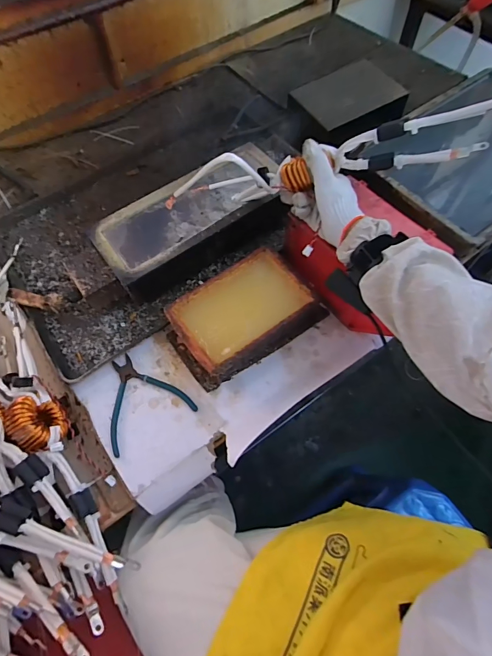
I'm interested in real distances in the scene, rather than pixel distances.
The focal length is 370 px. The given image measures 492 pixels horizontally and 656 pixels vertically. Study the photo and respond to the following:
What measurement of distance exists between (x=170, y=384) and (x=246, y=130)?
58.2 cm

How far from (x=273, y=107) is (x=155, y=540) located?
912 millimetres

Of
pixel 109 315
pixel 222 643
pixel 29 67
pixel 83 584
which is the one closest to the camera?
pixel 222 643

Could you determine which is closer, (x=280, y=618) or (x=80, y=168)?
(x=280, y=618)

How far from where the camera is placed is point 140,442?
52.7cm

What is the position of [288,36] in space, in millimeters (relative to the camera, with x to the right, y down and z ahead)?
(120, -835, 1043)

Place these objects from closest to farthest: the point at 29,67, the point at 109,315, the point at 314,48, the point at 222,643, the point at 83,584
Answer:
the point at 222,643, the point at 83,584, the point at 109,315, the point at 29,67, the point at 314,48

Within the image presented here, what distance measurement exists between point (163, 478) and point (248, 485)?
85.8 centimetres

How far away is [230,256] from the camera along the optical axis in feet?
2.166

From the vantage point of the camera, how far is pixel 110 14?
0.781m

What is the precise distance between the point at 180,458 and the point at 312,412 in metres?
0.932

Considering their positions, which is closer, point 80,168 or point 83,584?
point 83,584

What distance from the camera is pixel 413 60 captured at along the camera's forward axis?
3.129ft

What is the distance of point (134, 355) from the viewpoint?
23.05 inches

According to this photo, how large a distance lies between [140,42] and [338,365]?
86.8cm

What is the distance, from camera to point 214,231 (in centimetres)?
58.3

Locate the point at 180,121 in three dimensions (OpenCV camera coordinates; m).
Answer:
(-0.152, -0.480, 0.845)

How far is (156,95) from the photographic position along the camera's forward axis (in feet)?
3.030

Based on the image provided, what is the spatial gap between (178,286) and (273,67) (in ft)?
2.404

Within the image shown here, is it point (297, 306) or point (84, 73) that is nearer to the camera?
point (297, 306)

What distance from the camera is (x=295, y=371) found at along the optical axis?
1.835ft

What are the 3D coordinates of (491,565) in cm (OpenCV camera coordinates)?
(17.8, 17.2, 27.5)

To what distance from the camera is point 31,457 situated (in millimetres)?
466
